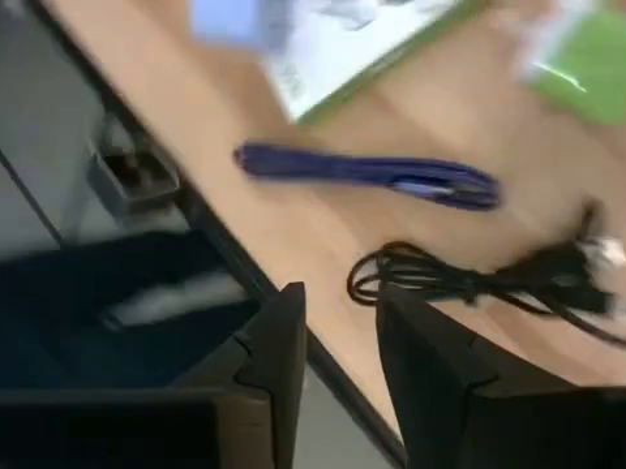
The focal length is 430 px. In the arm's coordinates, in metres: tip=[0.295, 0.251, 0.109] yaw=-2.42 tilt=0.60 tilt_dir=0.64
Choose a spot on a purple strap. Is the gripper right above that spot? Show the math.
Purple strap: pixel (369, 175)
Going straight down, the gripper lands at: (470, 211)
Gap right in the image ~ -0.050 m
Gap up in the image ~ 0.014 m
Image right, in the arm's axes = (cos(yaw), sin(yaw)) = (cos(-2.42), sin(-2.42)) = (-0.751, -0.661)
Image up, in the arm's axes = (-sin(yaw), cos(yaw)) = (0.661, -0.751)
Move = gap right * image right + gap up * image up = -0.050 * (-0.751, -0.661) + 0.014 * (0.661, -0.751) = (0.047, 0.023) m
Target = tip + move = (0.295, 0.251) + (0.047, 0.023) = (0.342, 0.274) m
Length of the move = sqrt(0.047**2 + 0.023**2) = 0.052 m
Lined up (within 0.02 m)? 0.052 >= 0.02, so no
